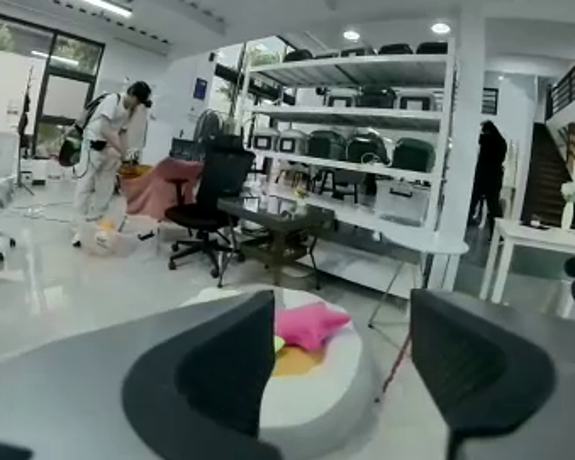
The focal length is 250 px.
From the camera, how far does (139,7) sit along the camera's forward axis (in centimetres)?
290.4

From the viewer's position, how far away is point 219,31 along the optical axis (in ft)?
10.656

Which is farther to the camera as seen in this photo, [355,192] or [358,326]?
[355,192]

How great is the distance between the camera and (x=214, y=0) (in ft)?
8.519

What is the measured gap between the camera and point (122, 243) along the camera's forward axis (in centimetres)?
199.3

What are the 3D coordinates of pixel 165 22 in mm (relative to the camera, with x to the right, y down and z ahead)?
(-2291, -3322, 3410)

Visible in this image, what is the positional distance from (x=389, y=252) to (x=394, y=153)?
1089 millimetres

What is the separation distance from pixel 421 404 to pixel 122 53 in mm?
6286

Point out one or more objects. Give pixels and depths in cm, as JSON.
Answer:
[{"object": "pink pillow", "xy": [312, 325], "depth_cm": 112.4}]

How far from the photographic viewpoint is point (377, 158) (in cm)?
182.2

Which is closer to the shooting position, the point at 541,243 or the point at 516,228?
the point at 541,243

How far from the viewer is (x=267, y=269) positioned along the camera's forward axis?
2.399 m

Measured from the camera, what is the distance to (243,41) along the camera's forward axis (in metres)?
3.310

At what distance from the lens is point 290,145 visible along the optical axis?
238.0cm

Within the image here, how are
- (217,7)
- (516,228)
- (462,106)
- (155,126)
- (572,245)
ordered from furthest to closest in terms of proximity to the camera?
(155,126) → (217,7) → (462,106) → (516,228) → (572,245)

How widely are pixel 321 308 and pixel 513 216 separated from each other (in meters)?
3.641

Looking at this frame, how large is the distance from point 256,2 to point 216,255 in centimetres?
307.4

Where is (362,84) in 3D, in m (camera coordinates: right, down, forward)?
(0.722, -1.475, 2.231)
